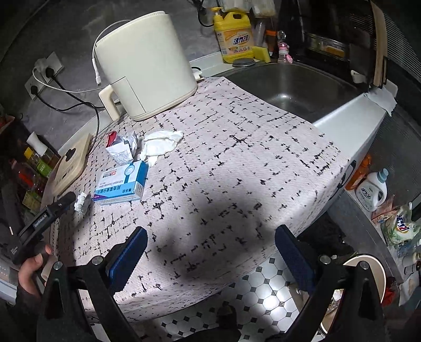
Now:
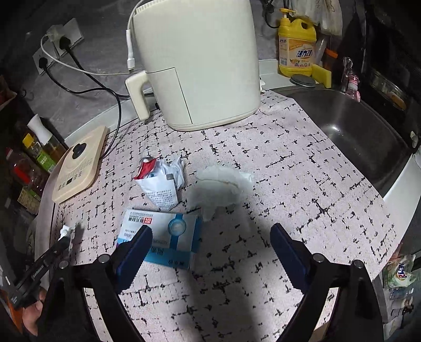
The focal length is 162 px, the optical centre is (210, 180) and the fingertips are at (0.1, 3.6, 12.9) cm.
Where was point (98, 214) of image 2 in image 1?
[86, 188]
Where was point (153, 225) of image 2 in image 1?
[116, 174]
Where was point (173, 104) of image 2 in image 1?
[130, 101]
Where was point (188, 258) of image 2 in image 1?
[134, 185]
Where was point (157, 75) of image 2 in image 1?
[116, 84]
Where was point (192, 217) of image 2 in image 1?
[139, 162]
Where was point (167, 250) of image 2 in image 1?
[122, 185]
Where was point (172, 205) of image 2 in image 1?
[129, 161]
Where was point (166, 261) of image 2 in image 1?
[121, 192]
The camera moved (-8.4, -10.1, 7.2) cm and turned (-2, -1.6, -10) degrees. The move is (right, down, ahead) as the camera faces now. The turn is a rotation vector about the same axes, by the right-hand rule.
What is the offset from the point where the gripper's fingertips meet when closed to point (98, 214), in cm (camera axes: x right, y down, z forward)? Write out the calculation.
In image 1: (86, 188)
Lens distortion: too large to triangulate
Depth ≈ 23.6 cm
Right of the camera ≈ -20.0 cm
Down from the camera ≈ 6.0 cm
Offset = (right, down, depth) − fingertips = (-20.0, 6.0, 23.6) − (0.1, 3.6, 12.9) = (-20.1, 2.4, 10.7) cm
Is that point where the fingertips would close? no
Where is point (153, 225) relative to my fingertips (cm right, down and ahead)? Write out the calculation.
In image 1: (116, 174)
Lens distortion: too large to triangulate
Depth ≈ 18.2 cm
Right of the camera ≈ -6.8 cm
Down from the camera ≈ 5.5 cm
Offset = (right, down, depth) − fingertips = (-6.8, 5.5, 18.2) − (0.1, 3.6, 12.9) = (-6.9, 1.9, 5.3) cm
Is that point where the fingertips would close? no
